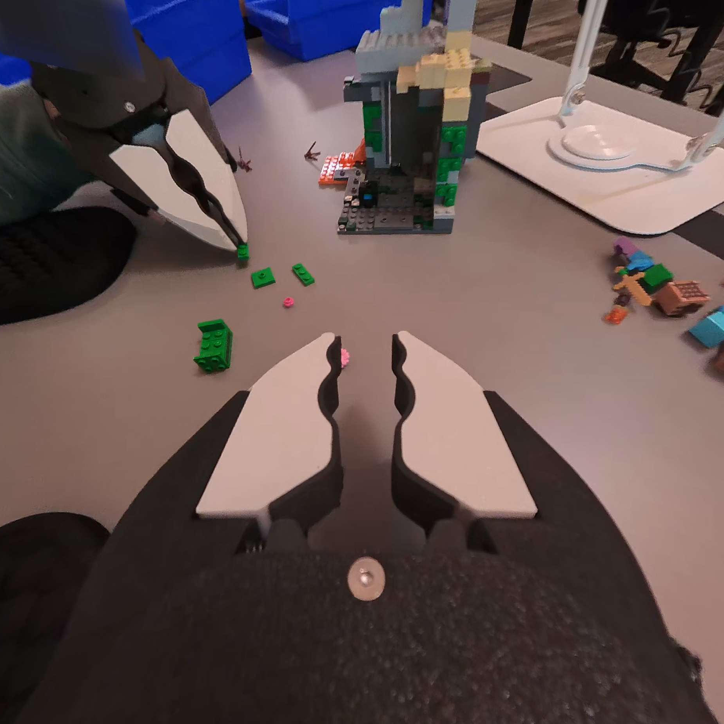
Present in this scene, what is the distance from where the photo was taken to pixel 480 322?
8.18 inches

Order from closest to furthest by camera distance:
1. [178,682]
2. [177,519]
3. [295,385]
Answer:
[178,682] < [177,519] < [295,385]

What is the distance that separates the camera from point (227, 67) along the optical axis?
0.469 metres

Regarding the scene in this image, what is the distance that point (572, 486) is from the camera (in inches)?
2.65

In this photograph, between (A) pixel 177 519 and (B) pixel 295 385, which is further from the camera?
(B) pixel 295 385

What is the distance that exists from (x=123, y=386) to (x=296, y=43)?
2.014ft

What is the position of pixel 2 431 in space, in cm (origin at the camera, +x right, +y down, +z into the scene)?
(-22.1, 4.3, 19.9)

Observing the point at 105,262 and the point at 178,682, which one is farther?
the point at 105,262

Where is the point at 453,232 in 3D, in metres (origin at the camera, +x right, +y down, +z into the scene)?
(0.077, -0.108, 0.259)

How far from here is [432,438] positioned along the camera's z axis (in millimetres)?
79

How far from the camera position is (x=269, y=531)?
0.065m

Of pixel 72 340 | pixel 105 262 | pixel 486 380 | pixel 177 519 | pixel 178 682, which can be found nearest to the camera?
pixel 178 682

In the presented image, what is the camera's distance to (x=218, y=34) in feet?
1.438

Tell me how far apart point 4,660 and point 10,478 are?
98 mm

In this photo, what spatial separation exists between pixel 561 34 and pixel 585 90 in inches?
137.75

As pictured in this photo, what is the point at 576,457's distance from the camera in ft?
0.517

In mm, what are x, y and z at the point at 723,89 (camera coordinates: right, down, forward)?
(1404, -1056, 1181)

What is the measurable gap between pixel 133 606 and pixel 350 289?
209 mm

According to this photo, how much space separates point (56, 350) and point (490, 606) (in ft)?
0.997

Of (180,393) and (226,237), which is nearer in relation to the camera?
(180,393)

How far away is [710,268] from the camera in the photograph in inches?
8.40

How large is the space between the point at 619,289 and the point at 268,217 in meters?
0.289

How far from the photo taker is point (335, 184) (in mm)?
317
